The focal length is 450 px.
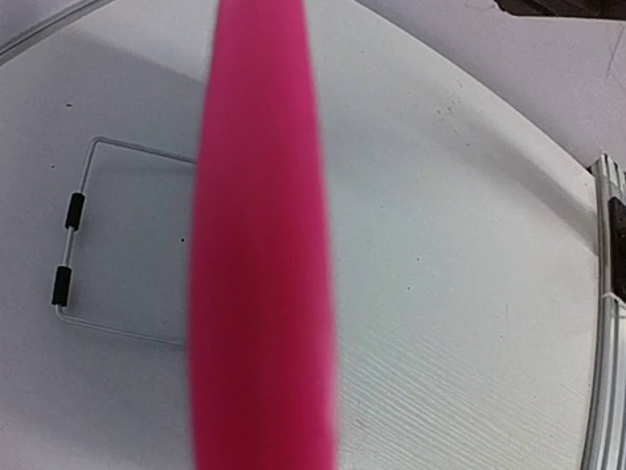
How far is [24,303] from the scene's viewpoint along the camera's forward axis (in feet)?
0.856

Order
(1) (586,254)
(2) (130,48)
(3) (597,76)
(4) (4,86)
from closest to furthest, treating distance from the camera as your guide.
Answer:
(4) (4,86)
(2) (130,48)
(1) (586,254)
(3) (597,76)

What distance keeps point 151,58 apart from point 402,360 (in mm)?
378

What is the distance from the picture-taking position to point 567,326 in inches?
17.63

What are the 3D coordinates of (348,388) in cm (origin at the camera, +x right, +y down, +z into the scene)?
(2.7, 11.3, 32.1)

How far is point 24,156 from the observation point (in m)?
0.314

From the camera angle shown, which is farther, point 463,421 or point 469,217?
point 469,217

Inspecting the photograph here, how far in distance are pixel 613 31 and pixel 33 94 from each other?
74.5 cm

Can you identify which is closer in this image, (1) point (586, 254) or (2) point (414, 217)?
(2) point (414, 217)

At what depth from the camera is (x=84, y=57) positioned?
0.392 m

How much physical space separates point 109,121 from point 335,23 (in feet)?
1.200

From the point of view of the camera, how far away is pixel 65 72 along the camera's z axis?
0.375 m

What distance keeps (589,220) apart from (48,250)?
0.670 meters

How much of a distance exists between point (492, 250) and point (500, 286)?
42mm

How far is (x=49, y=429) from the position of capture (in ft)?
0.750

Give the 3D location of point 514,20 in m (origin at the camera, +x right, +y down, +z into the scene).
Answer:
(0.308, -0.322, 0.585)

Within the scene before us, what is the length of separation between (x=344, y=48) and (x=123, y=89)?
0.297 metres

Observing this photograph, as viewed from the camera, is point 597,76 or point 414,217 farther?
point 597,76

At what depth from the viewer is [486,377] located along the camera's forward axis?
37.1cm

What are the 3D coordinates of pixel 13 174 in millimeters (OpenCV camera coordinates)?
(-238, -50, 303)

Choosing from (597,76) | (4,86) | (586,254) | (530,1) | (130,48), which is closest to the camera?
(530,1)

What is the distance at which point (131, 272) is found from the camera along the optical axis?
0.997 feet

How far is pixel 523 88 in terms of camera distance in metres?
0.653
